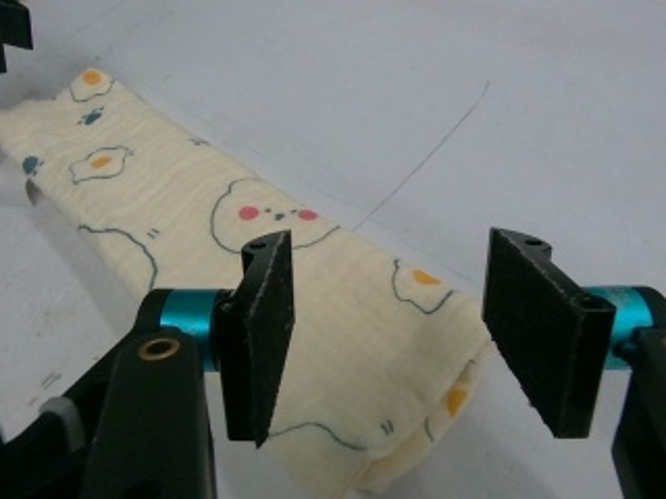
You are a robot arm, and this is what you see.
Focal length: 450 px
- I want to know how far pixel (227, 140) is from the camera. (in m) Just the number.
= 0.245
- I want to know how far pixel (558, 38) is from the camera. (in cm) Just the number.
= 22.0
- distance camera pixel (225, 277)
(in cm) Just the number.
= 16.3
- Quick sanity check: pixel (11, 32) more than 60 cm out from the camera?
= no
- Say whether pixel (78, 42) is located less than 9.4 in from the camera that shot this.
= no
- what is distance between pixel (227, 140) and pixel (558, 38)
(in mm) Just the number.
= 177
